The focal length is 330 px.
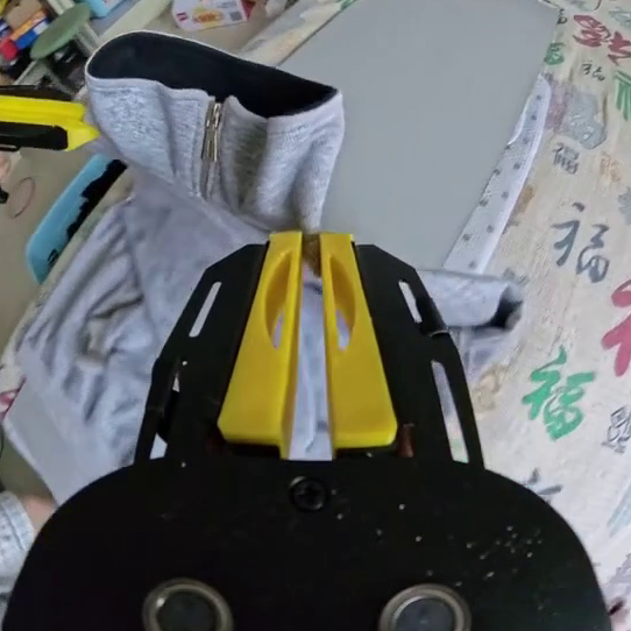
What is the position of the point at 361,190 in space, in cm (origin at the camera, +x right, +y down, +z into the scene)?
(8.8, -23.4, 58.8)

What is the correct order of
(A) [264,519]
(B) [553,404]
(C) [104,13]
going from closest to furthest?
(A) [264,519], (B) [553,404], (C) [104,13]

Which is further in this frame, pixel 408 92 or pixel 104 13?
pixel 104 13

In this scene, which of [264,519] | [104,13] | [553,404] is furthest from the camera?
[104,13]

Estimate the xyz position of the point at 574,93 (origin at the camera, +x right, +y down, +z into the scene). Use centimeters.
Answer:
(68.9, -53.5, 56.2)

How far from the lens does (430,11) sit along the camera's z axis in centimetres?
64.3

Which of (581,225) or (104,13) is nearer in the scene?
(581,225)

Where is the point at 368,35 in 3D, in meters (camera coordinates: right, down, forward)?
(0.143, -0.727, 0.655)

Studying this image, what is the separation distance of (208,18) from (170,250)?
1.990 m

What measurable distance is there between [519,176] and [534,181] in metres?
0.044

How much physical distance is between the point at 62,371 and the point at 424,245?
77.4 centimetres

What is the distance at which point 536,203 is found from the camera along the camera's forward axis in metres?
0.546

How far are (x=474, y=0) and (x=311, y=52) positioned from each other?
585 millimetres

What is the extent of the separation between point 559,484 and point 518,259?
0.424m

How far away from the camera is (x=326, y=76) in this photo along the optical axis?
65.1 centimetres

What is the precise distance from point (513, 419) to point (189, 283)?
1.996 ft

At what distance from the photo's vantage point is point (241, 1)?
4.496 ft

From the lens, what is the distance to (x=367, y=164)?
1.951ft

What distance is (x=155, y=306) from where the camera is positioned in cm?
56.9

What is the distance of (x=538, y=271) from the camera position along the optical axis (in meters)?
0.525

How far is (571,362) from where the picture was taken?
49.3 cm

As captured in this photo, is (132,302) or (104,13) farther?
(104,13)

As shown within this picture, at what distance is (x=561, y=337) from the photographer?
0.501m
